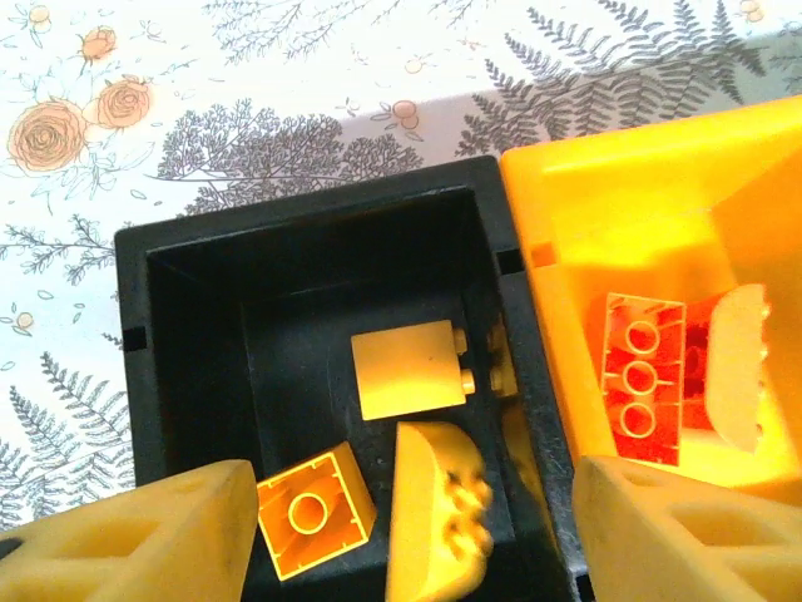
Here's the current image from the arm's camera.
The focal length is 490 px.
Reading the photo as a north-up map, which of the yellow lego located at (410, 373) or the orange lego located at (316, 507) would you reach first when walking in from its northern edge?
[a] the yellow lego [b] the orange lego
[a] the yellow lego
If the image is covered over from the top downward, is the orange lego located at (316, 507) hidden before the yellow lego located at (410, 373)?
[a] no [b] yes
[a] no
